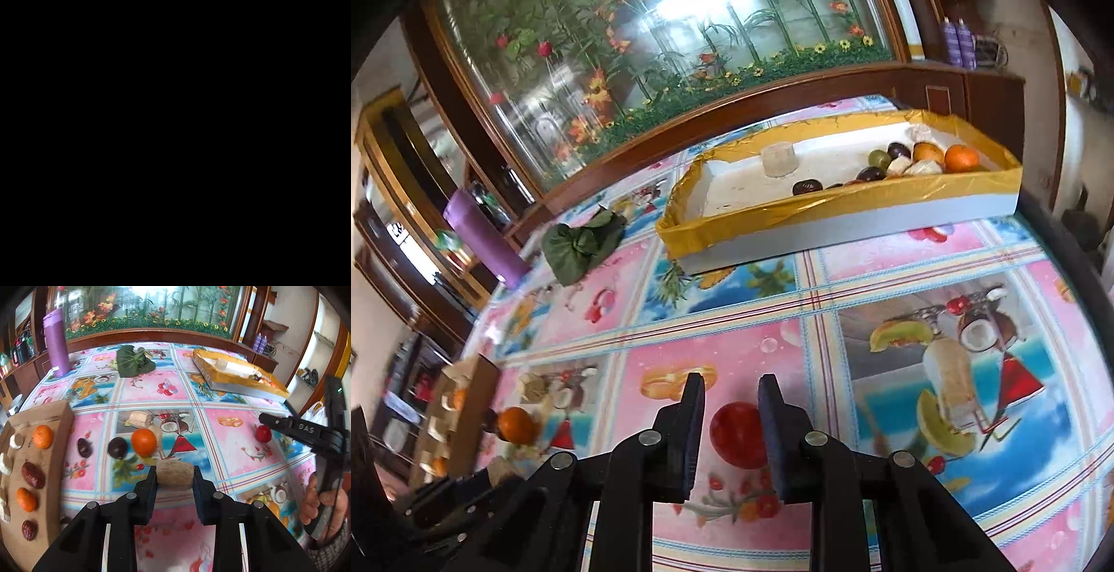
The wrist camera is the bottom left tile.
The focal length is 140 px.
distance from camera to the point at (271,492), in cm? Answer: around 14.9 centimetres
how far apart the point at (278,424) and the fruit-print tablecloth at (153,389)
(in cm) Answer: around 22.9 centimetres
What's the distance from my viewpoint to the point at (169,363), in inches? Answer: around 13.6 inches
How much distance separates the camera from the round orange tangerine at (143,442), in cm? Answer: around 14.5 centimetres
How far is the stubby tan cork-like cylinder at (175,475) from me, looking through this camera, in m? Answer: around 0.106 metres
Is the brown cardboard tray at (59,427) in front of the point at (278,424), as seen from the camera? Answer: yes
